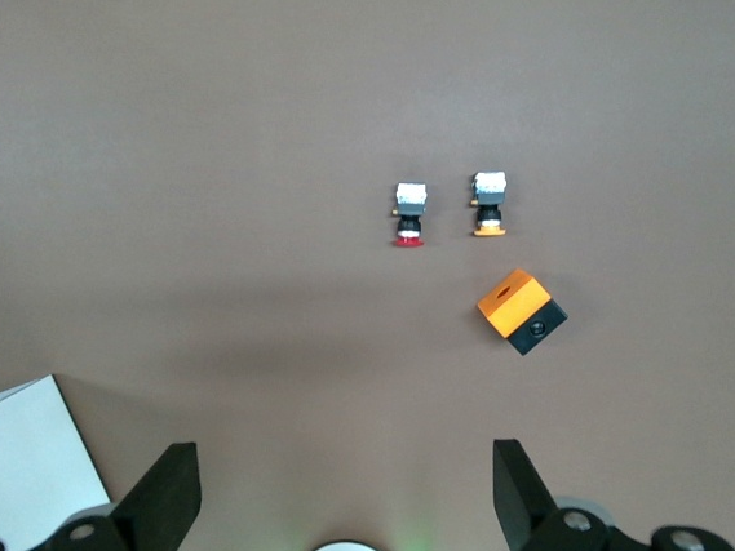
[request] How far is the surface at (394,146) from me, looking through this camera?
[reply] 62.3 cm
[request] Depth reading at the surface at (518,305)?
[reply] 57.3 cm
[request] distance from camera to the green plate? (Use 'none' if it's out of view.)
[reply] none
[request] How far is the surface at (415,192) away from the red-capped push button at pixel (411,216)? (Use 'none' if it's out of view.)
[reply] 2.9 cm
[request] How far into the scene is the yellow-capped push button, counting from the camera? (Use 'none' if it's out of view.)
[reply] 60.2 cm
